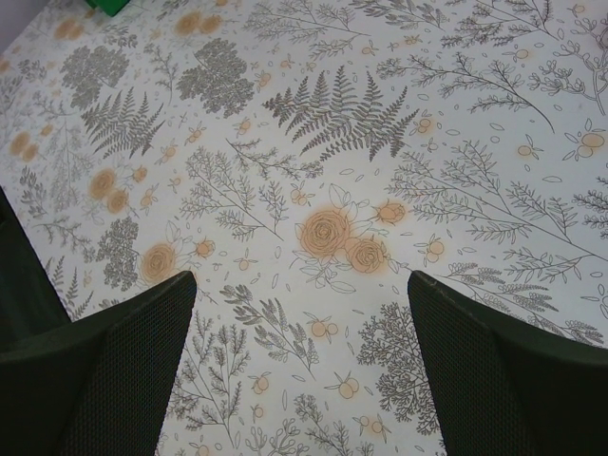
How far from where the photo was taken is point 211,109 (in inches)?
16.15

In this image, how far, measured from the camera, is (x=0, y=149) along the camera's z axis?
550mm

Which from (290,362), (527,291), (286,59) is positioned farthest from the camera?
(286,59)

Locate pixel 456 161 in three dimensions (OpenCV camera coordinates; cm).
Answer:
(11.8, -5.5, 28.9)

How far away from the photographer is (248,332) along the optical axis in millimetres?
304

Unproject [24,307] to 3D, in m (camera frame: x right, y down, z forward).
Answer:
(-0.313, 0.084, 0.412)

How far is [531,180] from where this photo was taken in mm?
264

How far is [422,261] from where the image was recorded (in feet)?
0.895

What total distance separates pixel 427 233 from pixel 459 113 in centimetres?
10.6

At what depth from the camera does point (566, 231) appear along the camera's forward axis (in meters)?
0.245

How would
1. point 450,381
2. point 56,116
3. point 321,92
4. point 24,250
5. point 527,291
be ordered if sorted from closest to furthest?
1. point 450,381
2. point 527,291
3. point 321,92
4. point 24,250
5. point 56,116

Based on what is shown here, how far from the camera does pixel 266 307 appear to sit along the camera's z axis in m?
0.305

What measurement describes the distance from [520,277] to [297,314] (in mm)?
160

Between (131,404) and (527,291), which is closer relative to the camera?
(131,404)

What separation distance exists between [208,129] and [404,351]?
29.6cm

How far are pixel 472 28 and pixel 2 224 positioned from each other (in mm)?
588

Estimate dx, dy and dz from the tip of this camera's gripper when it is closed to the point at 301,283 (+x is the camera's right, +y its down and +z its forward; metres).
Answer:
(-0.001, 0.022, 0.152)

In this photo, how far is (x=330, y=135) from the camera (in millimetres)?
341

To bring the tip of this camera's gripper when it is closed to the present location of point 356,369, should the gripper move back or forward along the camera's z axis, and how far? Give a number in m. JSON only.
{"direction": "forward", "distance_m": 0.115}

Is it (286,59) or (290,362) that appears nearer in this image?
(290,362)

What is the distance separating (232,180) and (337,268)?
0.143 m

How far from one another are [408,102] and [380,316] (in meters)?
0.186

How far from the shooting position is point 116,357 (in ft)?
0.288

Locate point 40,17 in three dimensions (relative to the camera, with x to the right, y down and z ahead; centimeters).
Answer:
(-46.9, -38.2, 65.7)

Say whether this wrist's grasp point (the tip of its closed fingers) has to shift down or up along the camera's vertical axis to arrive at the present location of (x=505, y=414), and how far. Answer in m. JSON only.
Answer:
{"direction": "down", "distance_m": 0.019}

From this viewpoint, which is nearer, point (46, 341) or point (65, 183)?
point (46, 341)

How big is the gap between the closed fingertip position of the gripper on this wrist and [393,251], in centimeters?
15.1
